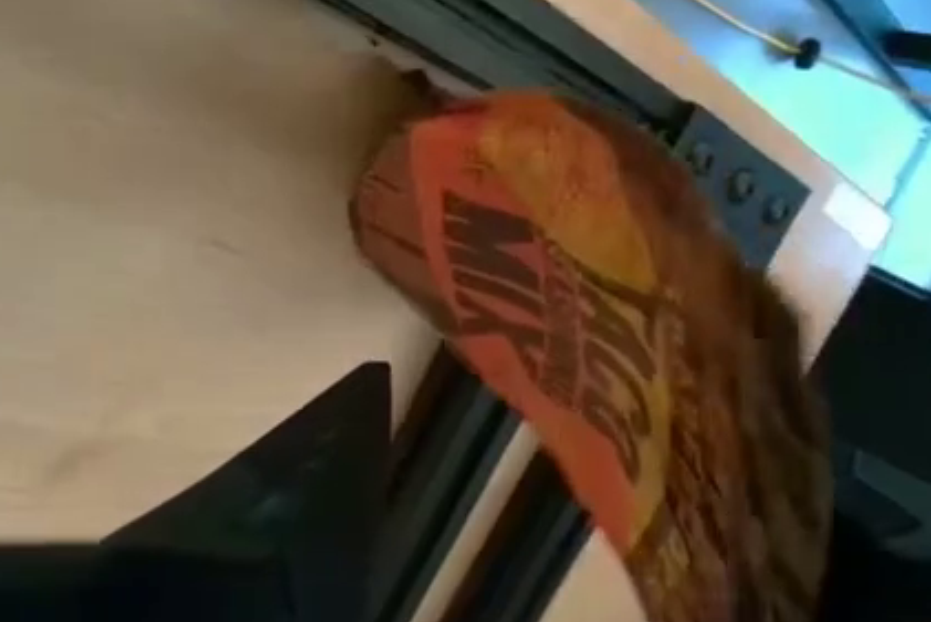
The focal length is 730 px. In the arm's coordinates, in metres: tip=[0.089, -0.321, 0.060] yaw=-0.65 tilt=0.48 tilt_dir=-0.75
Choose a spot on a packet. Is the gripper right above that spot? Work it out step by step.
Packet: at (622, 366)
Going straight down, the gripper lands at: (374, 270)
Gap right in the picture ≈ 0.009 m
Gap up in the picture ≈ 0.009 m (measured parallel to the ground, though from here the point appears below the landing spot)
Picture right, in the arm's axes = (cos(yaw), sin(yaw)) = (cos(-0.65), sin(-0.65)) = (0.796, -0.605)
Picture up, in the arm's axes = (-sin(yaw), cos(yaw)) = (0.605, 0.796)
Move = gap right · picture right + gap up · picture up = 0.009 · (0.796, -0.605) + 0.009 · (0.605, 0.796) = (0.013, 0.002) m
Target = tip + move = (0.089, -0.321) + (0.013, 0.002) = (0.102, -0.319) m
Distance to move = √(0.013² + 0.002²) = 0.013 m
Lined up (within 0.02 m)? 0.013 < 0.02, so yes
